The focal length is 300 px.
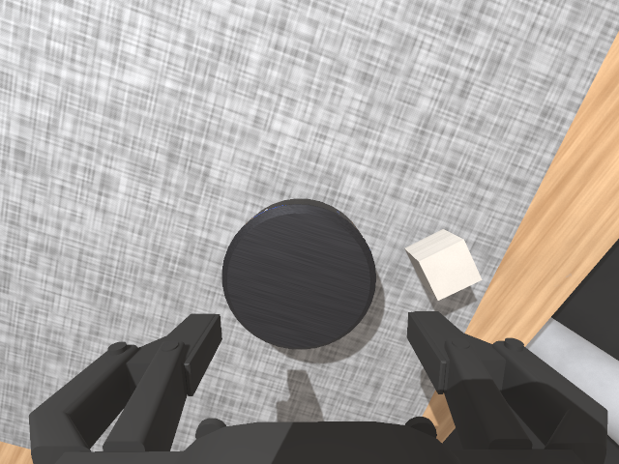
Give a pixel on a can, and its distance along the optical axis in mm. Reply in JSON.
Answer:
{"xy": [299, 275], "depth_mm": 159}

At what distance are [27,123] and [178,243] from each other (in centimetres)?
11.0

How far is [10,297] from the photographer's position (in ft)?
0.66

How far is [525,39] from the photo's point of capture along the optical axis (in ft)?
0.54

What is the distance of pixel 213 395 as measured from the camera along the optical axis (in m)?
0.22

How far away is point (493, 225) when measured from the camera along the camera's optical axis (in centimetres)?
18.8

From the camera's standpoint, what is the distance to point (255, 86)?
0.560 feet

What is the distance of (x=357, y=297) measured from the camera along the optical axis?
6.36 inches

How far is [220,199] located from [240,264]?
50 millimetres

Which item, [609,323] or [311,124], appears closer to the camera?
[311,124]

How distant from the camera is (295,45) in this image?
0.17 m

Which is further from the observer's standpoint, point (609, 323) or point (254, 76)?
point (609, 323)

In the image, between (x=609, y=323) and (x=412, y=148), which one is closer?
(x=412, y=148)

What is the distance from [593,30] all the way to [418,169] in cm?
11.6

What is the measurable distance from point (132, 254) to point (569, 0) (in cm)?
29.2

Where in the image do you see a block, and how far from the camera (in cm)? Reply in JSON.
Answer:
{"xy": [443, 264], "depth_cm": 16.6}

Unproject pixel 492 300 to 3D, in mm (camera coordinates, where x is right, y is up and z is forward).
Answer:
(122, -46, 199)

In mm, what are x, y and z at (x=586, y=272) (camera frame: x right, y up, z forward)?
(180, -26, 194)

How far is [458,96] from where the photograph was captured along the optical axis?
17.1cm
